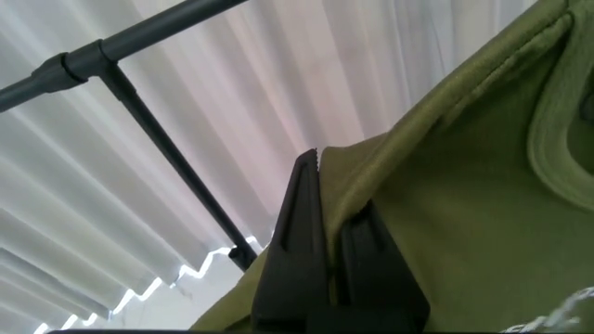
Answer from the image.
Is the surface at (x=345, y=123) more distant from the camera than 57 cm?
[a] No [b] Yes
[b] Yes
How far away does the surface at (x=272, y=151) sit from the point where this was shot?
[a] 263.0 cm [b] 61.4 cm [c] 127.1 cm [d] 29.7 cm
[c] 127.1 cm
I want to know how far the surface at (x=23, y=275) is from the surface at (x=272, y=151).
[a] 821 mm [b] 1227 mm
[b] 1227 mm
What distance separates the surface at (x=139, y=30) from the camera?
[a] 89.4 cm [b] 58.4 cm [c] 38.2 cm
[c] 38.2 cm
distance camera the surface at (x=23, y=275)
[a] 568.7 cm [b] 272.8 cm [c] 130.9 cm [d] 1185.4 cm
[c] 130.9 cm
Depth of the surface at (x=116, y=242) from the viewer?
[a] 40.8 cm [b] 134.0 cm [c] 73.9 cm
[b] 134.0 cm
